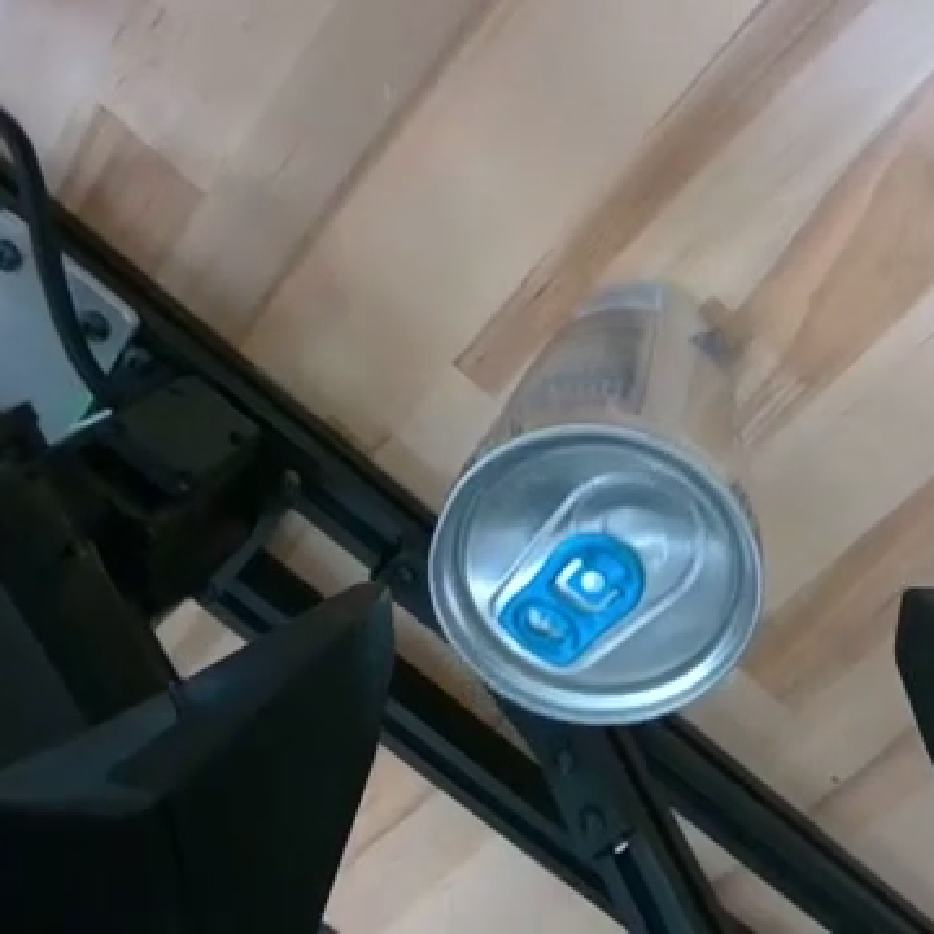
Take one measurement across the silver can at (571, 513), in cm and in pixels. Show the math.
Real span ≈ 4.6 cm
Edges: (435, 537), (737, 485)
Span in pixels = √((737 - 435)² + (537 - 485)²) = 306 px
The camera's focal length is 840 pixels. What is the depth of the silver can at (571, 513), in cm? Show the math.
Distance = focal length · real span / span in pixels = 840 · 4.6 / 306 = 12.6 cm
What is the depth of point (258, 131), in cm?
24.1
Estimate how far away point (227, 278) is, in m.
0.259
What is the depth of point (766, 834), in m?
0.296
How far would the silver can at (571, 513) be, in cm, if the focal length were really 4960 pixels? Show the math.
Distance = focal length · real span / span in pixels = 4960 · 4.6 / 306 = 74.6 cm
